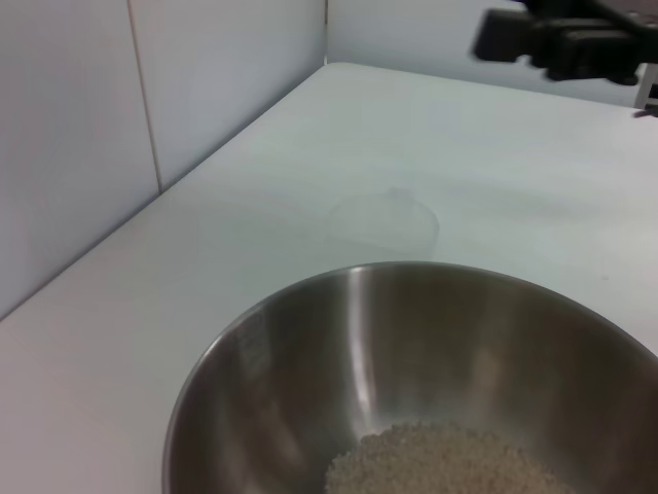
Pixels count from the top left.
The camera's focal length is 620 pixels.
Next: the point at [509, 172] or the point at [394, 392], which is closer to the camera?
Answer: The point at [394, 392]
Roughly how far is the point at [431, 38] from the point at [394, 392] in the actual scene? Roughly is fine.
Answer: About 550 mm
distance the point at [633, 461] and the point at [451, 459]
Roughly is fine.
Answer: About 90 mm
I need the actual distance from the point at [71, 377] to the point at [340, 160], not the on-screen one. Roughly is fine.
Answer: About 326 mm
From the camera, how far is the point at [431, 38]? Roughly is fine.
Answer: About 775 mm
